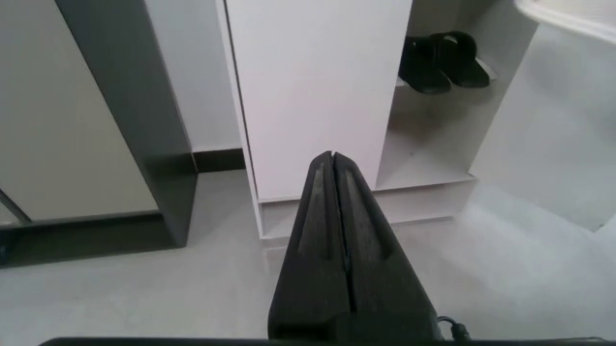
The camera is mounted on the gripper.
Which one is more in the foreground, pixel [105, 21] or pixel [159, 219]?
A) pixel [159, 219]
B) pixel [105, 21]
B
Is pixel [207, 206] nearer than 100 cm to the camera or not?
A) No
B) Yes
B
How far off is pixel [105, 21] from pixel [151, 257]?
A) 32.8 cm
B) 50.9 cm
B
the depth at pixel [475, 226]?
A) 82.2 cm
B) 197.7 cm
C) 127.5 cm
A
Of the two, pixel [151, 257] and pixel [59, 113], which is closest to the camera?
A) pixel [59, 113]
B) pixel [151, 257]
A
depth from camera for pixel [295, 109]
A) 26.9 cm
B) 111.4 cm
C) 54.8 cm
D) 226.6 cm
C
how far is it pixel [59, 113] to pixel [475, 226]
A) 92.5 cm
B) 134.4 cm
A
